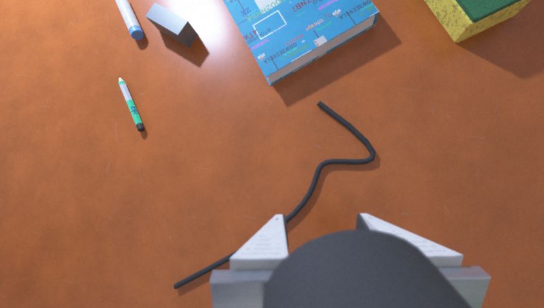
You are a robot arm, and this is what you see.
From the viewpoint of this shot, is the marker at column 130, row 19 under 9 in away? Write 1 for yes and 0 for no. 0
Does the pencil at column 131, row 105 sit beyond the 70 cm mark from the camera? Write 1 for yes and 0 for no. 0
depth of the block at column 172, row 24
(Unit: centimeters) Looks like 30.1 cm.
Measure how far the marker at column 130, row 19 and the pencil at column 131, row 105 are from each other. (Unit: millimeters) Best guess: 121 mm.
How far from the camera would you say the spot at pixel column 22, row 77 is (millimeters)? Roughly 373 mm.
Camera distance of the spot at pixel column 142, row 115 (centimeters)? Close to 31.8 cm.
